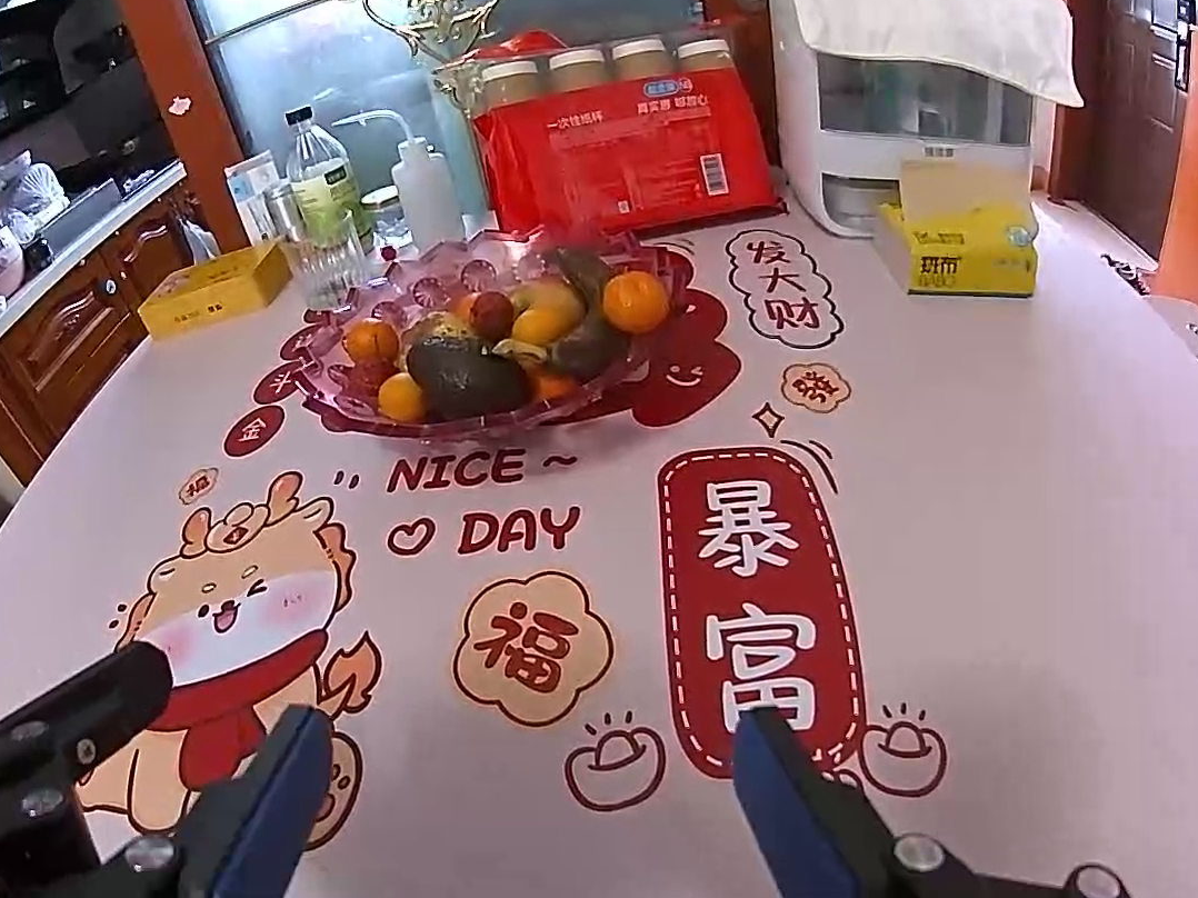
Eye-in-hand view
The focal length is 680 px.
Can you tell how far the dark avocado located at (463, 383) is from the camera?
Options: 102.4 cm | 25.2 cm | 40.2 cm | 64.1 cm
40.2 cm
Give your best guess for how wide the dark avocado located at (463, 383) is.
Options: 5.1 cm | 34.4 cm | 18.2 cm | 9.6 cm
5.1 cm
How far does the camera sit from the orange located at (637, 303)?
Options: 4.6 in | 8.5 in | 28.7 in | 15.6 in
15.6 in
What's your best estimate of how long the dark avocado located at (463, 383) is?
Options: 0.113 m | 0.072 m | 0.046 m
0.072 m
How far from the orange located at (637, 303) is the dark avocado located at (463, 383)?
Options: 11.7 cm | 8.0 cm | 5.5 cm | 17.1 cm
11.7 cm
